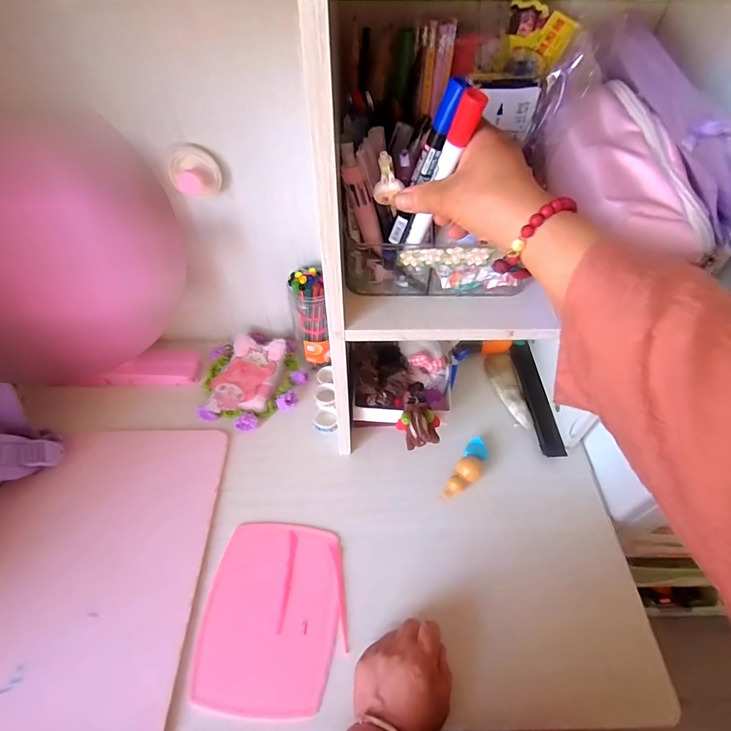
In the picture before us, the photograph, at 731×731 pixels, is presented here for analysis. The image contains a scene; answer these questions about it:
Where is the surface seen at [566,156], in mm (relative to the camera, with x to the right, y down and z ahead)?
(168, -174, 348)

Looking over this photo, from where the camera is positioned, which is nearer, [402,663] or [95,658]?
[402,663]

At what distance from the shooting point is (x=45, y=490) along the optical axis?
481mm

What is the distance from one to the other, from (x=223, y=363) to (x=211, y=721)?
0.432 metres

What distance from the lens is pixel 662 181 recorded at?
11.77 inches

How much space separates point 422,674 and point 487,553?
0.158 meters

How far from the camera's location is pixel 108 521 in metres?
0.473

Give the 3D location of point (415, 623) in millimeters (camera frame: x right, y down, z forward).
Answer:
(50, 257, 416)

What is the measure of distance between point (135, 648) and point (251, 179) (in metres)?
0.521

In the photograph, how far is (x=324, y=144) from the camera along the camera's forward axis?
0.832 ft

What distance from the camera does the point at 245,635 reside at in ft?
1.435

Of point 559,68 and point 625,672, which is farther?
point 625,672

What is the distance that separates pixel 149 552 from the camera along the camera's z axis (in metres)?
0.477

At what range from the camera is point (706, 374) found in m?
0.199

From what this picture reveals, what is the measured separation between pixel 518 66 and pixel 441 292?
0.208 m

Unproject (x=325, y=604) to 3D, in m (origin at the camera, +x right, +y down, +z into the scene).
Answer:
(-0.043, 0.262, 0.457)

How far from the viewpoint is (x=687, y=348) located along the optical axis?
0.674 feet

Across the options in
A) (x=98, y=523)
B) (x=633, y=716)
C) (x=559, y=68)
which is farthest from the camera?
(x=98, y=523)

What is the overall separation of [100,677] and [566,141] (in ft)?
2.155

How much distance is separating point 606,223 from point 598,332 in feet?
0.335

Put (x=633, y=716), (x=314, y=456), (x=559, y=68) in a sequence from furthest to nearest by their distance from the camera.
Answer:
1. (x=314, y=456)
2. (x=633, y=716)
3. (x=559, y=68)

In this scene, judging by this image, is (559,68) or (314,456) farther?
(314,456)

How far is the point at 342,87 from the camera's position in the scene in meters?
0.369
